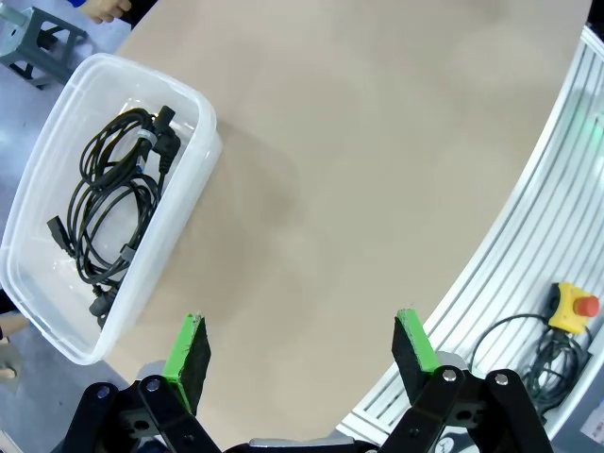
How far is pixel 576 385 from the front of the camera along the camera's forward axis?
46.9 cm

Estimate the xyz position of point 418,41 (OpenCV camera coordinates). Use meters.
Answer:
(0.161, -0.262, 0.398)

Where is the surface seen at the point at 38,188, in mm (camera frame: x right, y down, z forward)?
(-340, -58, 348)

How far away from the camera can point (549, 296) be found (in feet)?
1.69

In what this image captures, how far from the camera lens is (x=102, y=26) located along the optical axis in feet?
4.65

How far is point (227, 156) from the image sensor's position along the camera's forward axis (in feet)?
1.37

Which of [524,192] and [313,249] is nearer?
[313,249]

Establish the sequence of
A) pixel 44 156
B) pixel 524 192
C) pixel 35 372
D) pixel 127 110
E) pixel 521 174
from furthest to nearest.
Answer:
1. pixel 35 372
2. pixel 524 192
3. pixel 127 110
4. pixel 521 174
5. pixel 44 156

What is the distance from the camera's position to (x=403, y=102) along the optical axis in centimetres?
40.0

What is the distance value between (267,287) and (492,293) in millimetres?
395

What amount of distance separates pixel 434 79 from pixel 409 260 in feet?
0.79

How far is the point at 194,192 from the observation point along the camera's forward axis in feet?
1.28

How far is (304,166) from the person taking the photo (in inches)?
16.13

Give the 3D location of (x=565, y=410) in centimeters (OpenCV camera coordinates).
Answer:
(51.7, 34.5, 45.4)

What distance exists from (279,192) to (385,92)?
187 millimetres

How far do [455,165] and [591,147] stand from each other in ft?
1.42

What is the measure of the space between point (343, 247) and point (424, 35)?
31.4 cm

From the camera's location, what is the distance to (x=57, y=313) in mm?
365

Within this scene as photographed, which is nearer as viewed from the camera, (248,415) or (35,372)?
(248,415)

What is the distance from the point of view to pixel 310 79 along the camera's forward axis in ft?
1.34

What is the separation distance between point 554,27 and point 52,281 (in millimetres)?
885

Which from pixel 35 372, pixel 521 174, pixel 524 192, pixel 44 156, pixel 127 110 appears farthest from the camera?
pixel 35 372

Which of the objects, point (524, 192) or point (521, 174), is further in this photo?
point (524, 192)
